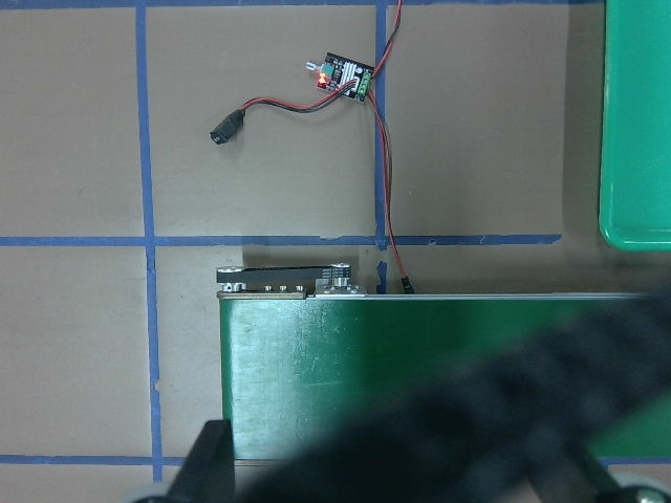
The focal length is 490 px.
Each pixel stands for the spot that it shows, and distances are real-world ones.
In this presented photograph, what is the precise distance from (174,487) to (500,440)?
101mm

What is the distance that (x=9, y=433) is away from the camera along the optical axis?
526mm

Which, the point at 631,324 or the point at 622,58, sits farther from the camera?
the point at 622,58

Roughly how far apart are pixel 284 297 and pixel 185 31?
0.943 ft

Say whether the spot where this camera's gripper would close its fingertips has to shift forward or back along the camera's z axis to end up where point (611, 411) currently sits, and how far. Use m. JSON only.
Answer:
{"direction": "forward", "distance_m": 0.050}

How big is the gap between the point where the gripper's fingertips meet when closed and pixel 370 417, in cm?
0.7

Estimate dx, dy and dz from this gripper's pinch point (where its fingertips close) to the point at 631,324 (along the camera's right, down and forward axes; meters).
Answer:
(0.134, -0.022, 0.083)

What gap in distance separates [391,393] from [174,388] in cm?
23.7

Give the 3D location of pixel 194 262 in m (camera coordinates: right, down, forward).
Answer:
(-0.150, 0.009, 0.508)

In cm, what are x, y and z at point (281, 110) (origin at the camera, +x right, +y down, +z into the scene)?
(-5.8, -14.5, 49.4)

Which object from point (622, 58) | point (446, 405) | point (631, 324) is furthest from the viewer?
point (622, 58)

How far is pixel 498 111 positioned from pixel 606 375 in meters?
0.349

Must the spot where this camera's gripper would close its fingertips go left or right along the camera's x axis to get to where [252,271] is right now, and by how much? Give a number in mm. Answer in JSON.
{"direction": "left", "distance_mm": 91}

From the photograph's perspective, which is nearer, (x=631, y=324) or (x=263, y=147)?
(x=631, y=324)

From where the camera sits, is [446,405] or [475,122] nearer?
[446,405]

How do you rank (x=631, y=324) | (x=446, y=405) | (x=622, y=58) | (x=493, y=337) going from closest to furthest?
1. (x=446, y=405)
2. (x=631, y=324)
3. (x=493, y=337)
4. (x=622, y=58)

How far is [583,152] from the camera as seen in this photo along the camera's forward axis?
0.494 m

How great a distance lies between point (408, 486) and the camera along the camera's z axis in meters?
0.139

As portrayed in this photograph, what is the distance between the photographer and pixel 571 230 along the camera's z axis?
0.501m

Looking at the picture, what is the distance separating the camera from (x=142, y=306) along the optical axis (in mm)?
513

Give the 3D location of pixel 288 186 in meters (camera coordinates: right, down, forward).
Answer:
(-0.051, -0.070, 0.500)

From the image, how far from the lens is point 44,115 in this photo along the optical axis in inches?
19.58

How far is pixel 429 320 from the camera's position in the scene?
43.7cm

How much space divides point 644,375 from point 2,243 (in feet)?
1.882

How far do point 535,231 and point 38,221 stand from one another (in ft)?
1.693

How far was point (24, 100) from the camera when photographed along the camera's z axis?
49.6 centimetres

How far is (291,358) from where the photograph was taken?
0.442m
